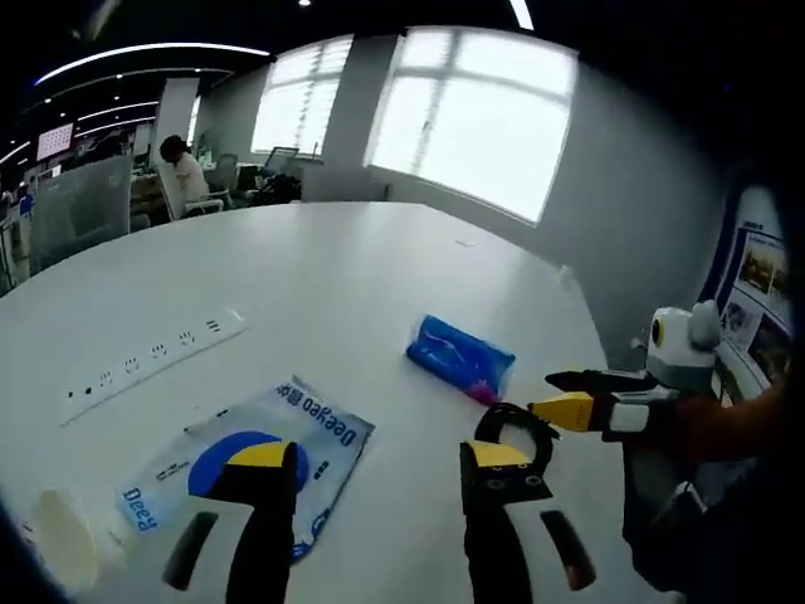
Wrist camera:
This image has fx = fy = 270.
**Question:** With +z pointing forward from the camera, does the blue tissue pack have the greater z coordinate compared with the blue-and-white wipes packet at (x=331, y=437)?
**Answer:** yes

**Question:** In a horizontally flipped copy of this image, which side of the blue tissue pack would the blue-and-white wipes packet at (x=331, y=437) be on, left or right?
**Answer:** right

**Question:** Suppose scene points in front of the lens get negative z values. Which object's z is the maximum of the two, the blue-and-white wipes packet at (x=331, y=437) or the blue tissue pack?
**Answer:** the blue-and-white wipes packet

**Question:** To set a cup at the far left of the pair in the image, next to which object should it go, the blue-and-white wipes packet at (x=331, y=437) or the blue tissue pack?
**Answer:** the blue-and-white wipes packet

